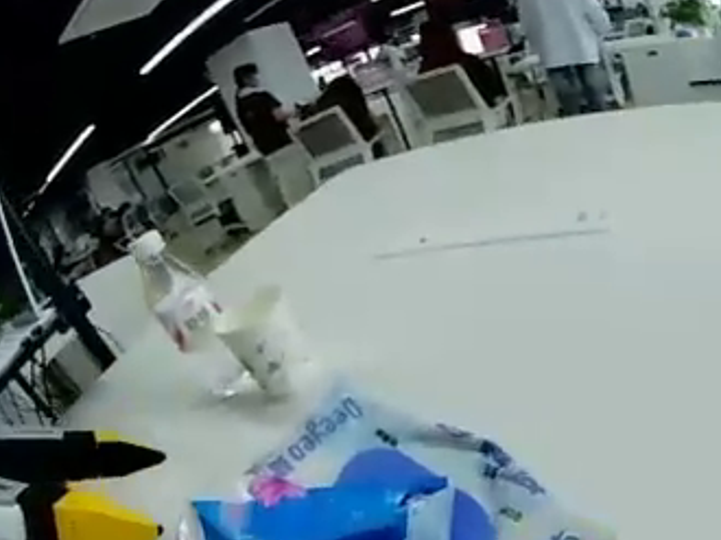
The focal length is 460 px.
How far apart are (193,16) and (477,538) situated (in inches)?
222.35

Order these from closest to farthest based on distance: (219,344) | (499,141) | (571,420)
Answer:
(571,420) → (219,344) → (499,141)

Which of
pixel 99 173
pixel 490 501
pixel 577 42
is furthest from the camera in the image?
pixel 99 173

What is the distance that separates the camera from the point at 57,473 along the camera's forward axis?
215 mm

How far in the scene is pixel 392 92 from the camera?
3631mm

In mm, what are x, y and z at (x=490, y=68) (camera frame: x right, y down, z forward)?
(758, -1254, 2547)

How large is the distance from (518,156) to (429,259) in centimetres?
36.2

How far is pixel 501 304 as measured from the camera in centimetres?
38.1

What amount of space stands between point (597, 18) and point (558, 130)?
80.77 inches

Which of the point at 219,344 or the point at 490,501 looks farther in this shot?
the point at 219,344

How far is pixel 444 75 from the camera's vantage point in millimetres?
2428

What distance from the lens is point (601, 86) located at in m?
2.402

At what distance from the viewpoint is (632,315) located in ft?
0.973

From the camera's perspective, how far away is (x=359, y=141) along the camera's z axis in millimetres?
3017

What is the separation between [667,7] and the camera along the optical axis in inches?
94.77

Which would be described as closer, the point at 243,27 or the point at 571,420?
the point at 571,420

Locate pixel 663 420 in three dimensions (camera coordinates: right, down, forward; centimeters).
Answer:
(17.1, 7.8, 20.8)

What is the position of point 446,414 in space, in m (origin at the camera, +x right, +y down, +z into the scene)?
(0.058, 0.095, 0.291)

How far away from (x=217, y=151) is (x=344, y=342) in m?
5.720

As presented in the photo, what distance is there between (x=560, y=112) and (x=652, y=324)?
2818 millimetres

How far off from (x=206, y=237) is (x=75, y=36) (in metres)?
2.891

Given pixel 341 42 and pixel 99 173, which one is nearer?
pixel 341 42

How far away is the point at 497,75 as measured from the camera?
259.6cm
